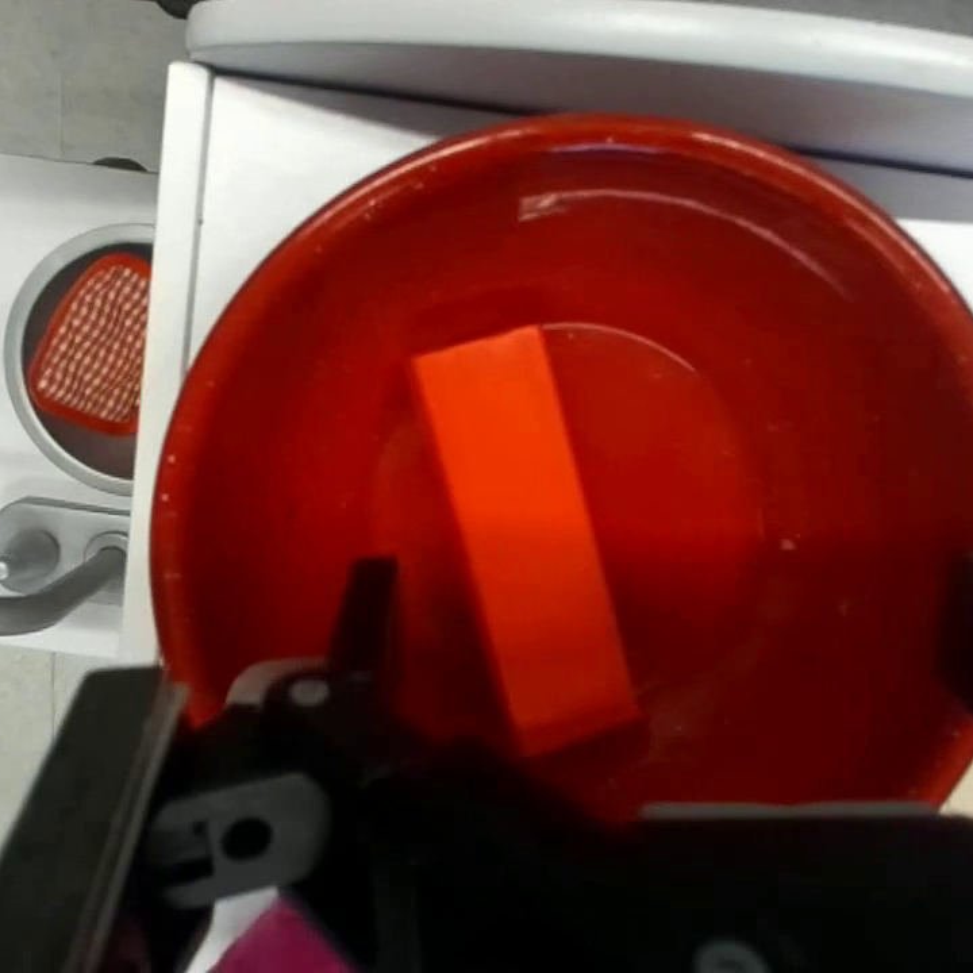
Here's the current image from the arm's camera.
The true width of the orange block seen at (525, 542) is 2.8 centimeters.
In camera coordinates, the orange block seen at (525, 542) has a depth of 21.2 centimeters.
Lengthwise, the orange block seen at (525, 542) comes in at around 9.0 centimeters.
